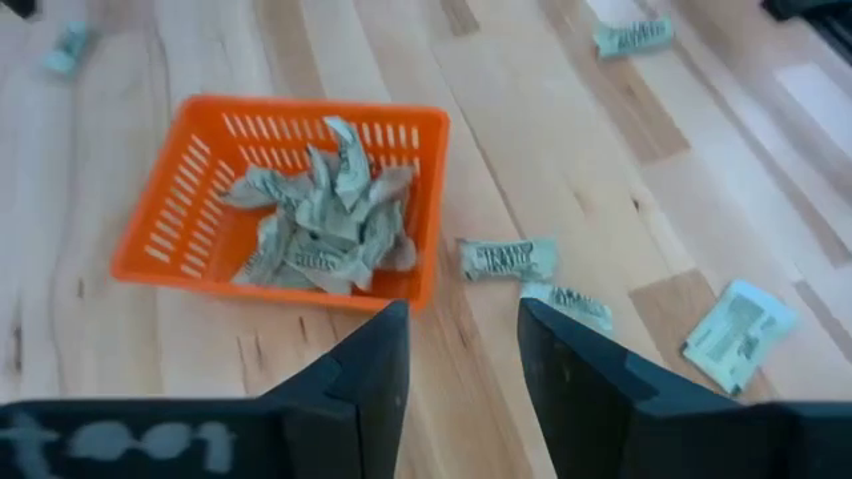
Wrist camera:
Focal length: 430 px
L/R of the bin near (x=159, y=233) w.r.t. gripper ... left
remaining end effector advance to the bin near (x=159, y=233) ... 11.7 centimetres
